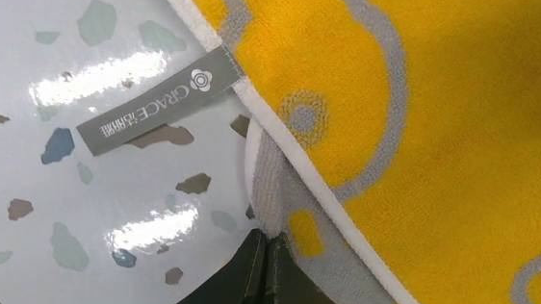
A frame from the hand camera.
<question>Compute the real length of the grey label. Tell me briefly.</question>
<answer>Measured along its longest side, the grey label is about 64 millimeters.</answer>
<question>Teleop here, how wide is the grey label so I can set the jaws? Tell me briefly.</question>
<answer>For the grey label, the width is 13 millimeters.</answer>
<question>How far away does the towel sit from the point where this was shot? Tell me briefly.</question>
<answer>Relative to the camera, the towel sits at a depth of 142 millimeters.</answer>
